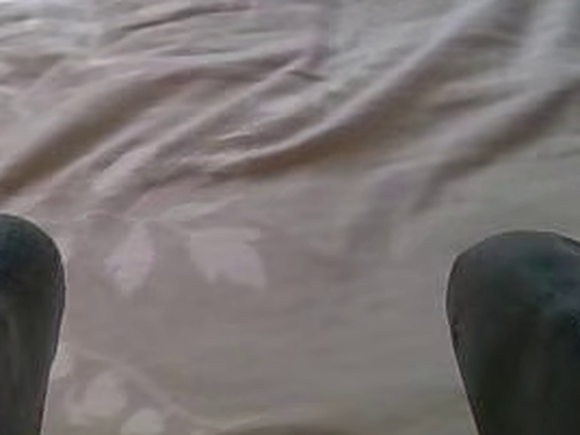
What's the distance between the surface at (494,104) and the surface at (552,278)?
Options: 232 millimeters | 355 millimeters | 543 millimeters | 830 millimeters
355 millimeters
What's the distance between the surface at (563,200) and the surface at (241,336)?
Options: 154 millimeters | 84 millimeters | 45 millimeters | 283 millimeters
154 millimeters
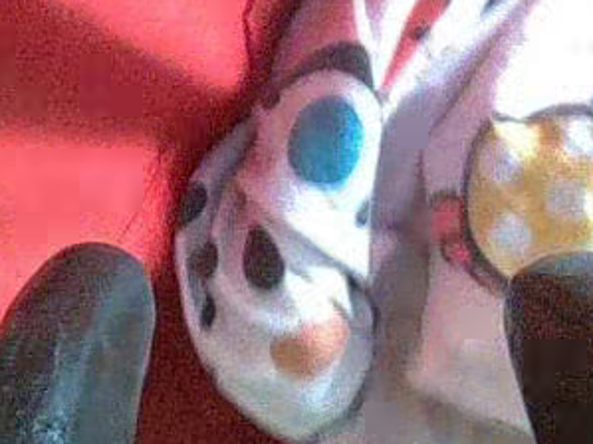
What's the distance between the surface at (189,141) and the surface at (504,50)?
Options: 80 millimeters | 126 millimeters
126 millimeters
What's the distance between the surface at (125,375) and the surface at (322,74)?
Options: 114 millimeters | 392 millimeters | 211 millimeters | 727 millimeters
211 millimeters
